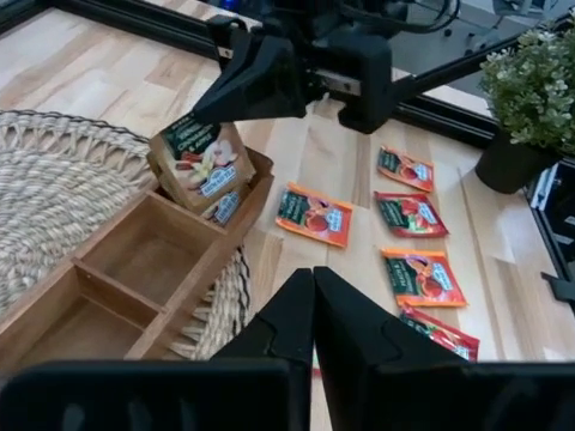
What's the depth of the beige tea sachet at (200, 165) in this frame? (Unit: inches)

About 11.3 inches.

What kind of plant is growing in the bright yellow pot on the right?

The pot is black; it holds a leafy green plant.

Depth to the surface at (243, 178), please. (Unit: inches)

About 12.7 inches.

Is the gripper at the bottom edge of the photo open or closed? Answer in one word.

Closed

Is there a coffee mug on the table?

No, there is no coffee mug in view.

